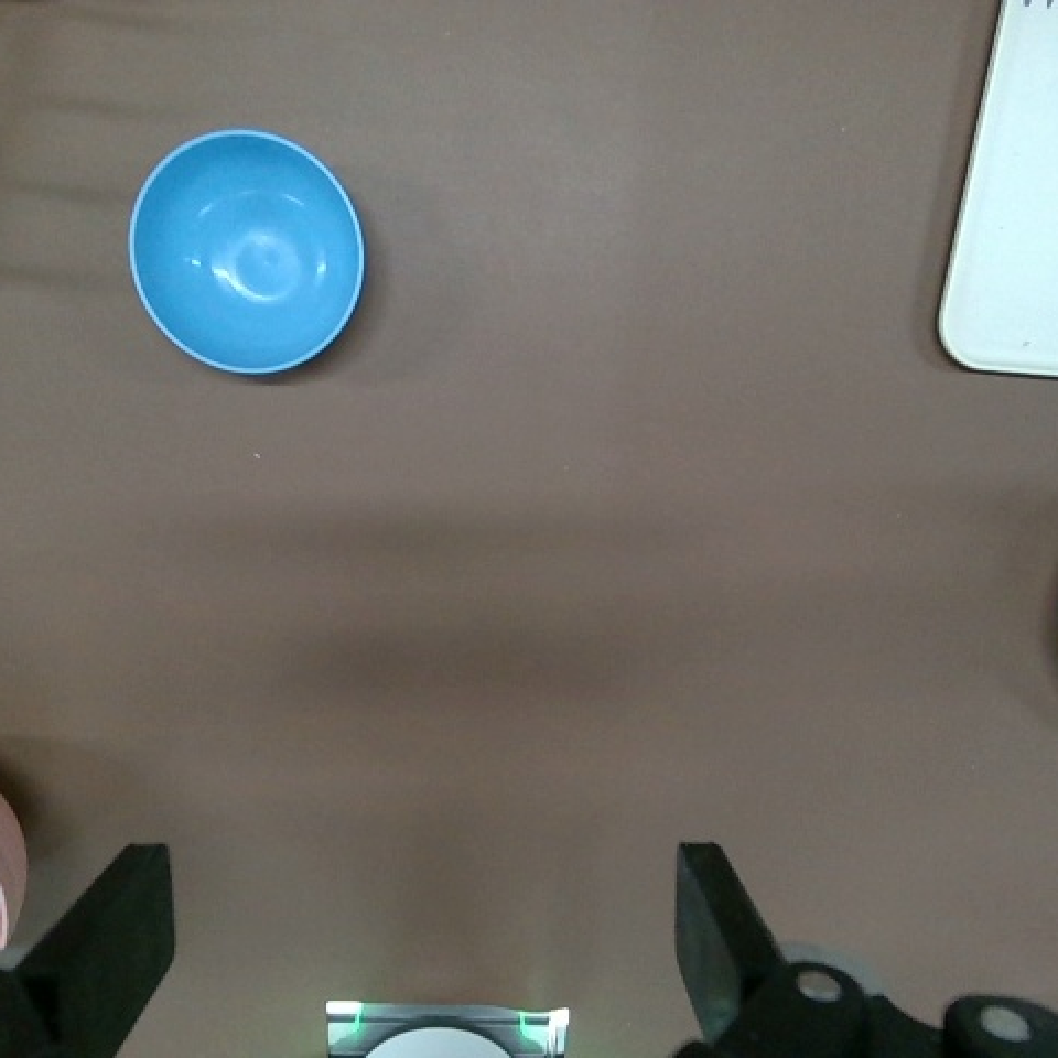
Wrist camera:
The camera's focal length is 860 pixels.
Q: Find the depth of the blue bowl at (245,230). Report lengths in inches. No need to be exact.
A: 20in
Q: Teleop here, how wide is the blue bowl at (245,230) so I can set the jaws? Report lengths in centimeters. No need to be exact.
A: 13cm
